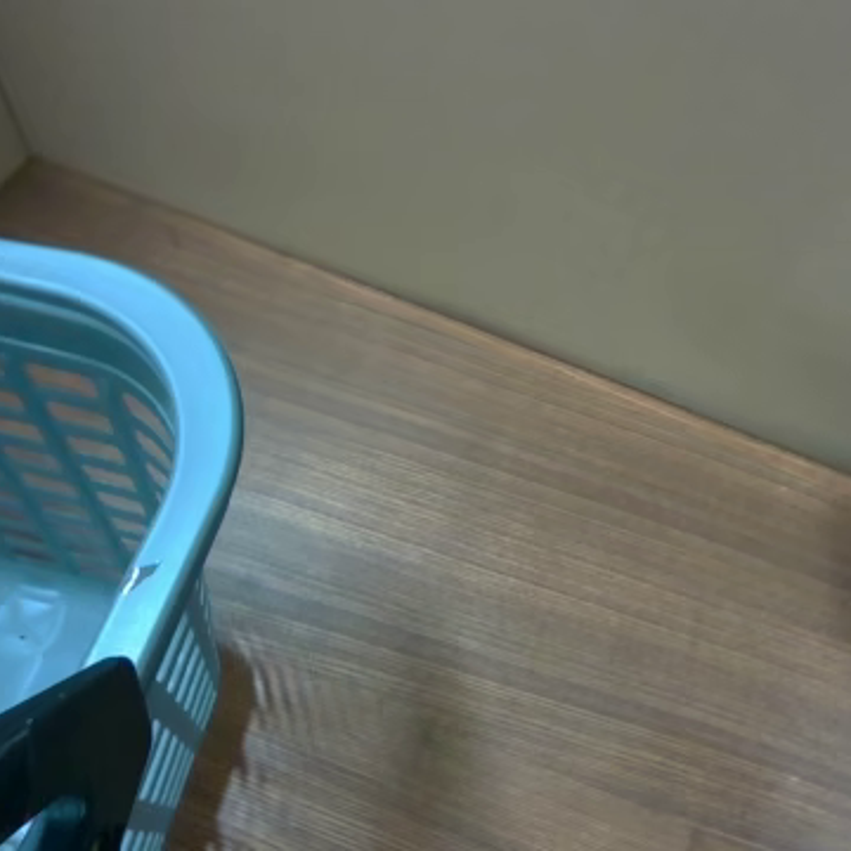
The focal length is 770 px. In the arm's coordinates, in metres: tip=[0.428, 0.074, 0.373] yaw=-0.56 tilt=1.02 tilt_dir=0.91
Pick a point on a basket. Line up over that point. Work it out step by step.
Basket: pixel (15, 450)
Going straight down, the gripper lands: below the picture
Offset right in the picture ≈ -0.186 m
Offset up in the picture ≈ 0.136 m
Picture right, in the arm's axes = (cos(yaw), sin(yaw)) = (cos(-0.56), sin(-0.56)) = (0.847, -0.531)
Picture up, in the arm's axes = (-sin(yaw), cos(yaw)) = (0.531, 0.847)
Move = offset right * picture right + offset up * picture up = -0.186 * (0.847, -0.531) + 0.136 * (0.531, 0.847) = (-0.085, 0.214) m
Target = tip + move = (0.428, 0.074) + (-0.085, 0.214) = (0.343, 0.288) m
Distance to move = sqrt((-0.085)^2 + 0.214^2) = 0.230 m
Lined up before the move (within 0.02 m)? 0.230 >= 0.02, so no
